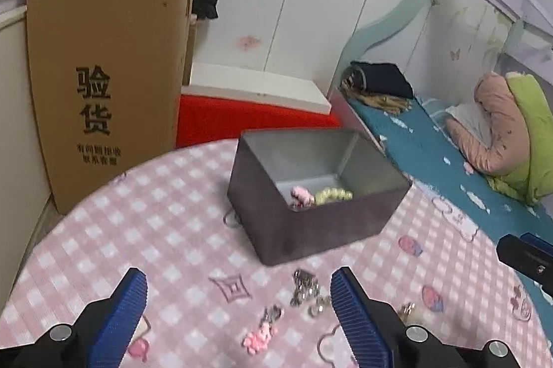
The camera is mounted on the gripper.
Taking the small pink charm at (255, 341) as the reference point, is the tall cardboard box at (105, 45) to the right or to the left in the picture? -> left
To get the grey box at (274, 161) to the tall cardboard box at (105, 45), which way does it have to go in the frame: down or up? -> up
Would the gripper, opening to 300 mm, be too small for the grey box at (274, 161)? Yes or no? -> no
in terms of distance from the camera, is the grey box at (274, 161) farther or closer than the tall cardboard box at (105, 45)? -> closer
The grey box at (274, 161) is the goal; which way does the small pink charm move relative to the camera: farther or closer? -> farther
